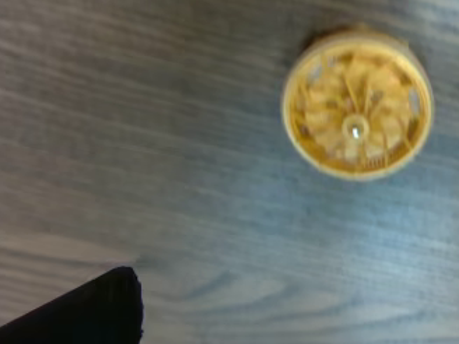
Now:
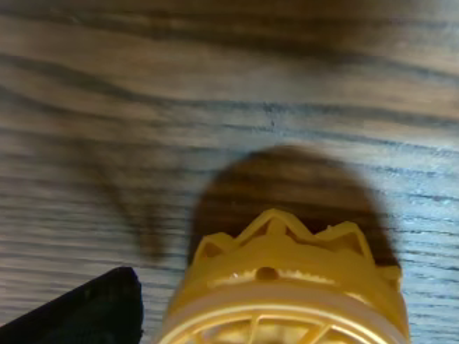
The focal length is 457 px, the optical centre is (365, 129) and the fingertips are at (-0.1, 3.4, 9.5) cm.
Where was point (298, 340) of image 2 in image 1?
[372, 72]
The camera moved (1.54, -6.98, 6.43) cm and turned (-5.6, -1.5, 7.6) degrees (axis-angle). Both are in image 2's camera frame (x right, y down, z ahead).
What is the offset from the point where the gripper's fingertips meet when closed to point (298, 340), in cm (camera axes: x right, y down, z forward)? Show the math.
Same point in image 1: (372, 72)
Lens distortion: small
With the camera's turn undone = (372, 72) rotated by (5.6, 1.5, -7.6) degrees = (373, 25)
Parallax in y = 25 − 340 = -315 px
Pixels from centre = 25 − 129 = -104 px
Depth = (focal length × move down − pixels from centre × move ahead) / parallax = (457 × (-6.98) − (-104) × 6.43) / (-315) = (-3189.86 − (-668.72)) / (-315) = -2521.14 / (-315) = 8.0 cm
Right of the camera = (x − centre x) × depth / focal length = (298 − 365) × 8.0 / 457 = -1.2 cm
Down from the camera = (y − centre y) × depth / focal length = (340 − 129) × 8.0 / 457 = 3.7 cm
Offset = (right, down, depth) − fingertips = (-1.2, 3.7, 8.0) − (-0.1, 3.4, 9.5) = (-1.1, 0.3, -1.5) cm
Is that point where the fingertips would close? yes
